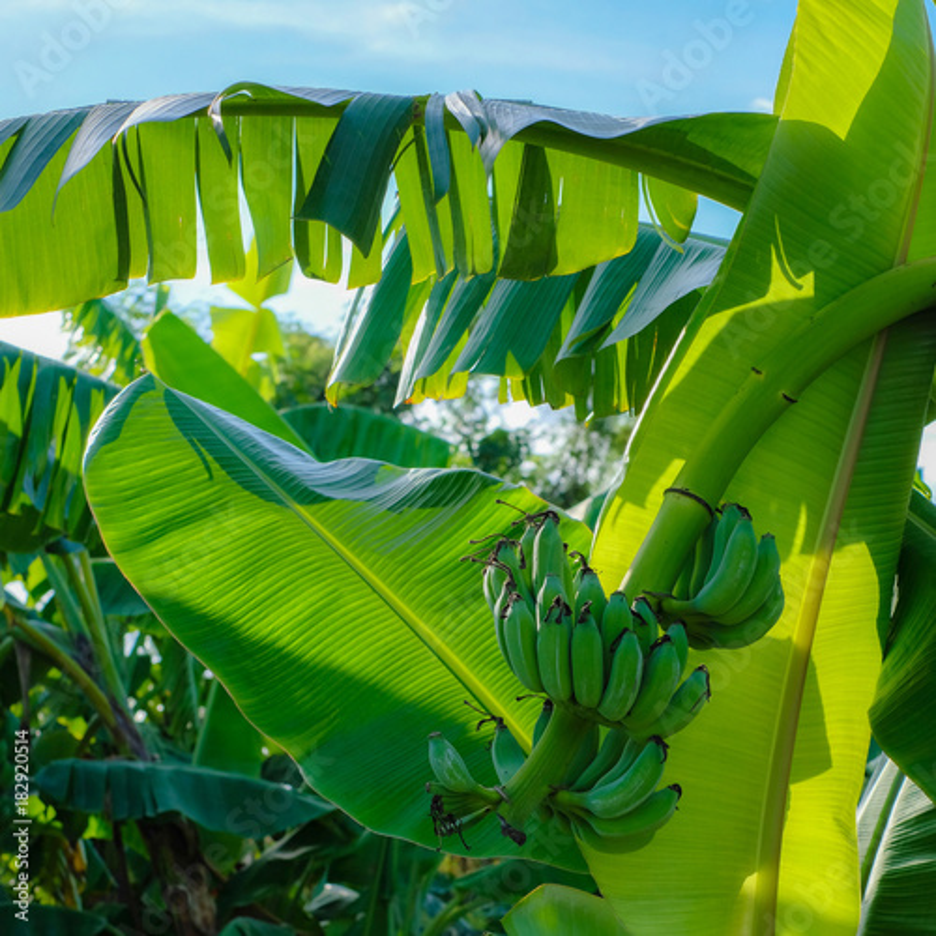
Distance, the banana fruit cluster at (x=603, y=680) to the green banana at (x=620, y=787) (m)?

About 0.135 meters, straight-line.

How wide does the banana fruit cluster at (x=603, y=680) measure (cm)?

roughly 35.0 centimeters

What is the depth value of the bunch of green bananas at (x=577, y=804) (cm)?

The camera is 162.9 centimeters from the bunch of green bananas at (x=577, y=804).

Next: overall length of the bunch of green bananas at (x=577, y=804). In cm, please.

Best guess, 28.7 centimeters.

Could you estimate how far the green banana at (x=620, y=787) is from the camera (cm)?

Estimated at 161.6 centimeters.

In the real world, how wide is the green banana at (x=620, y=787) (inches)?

Somewhere near 1.5 inches.

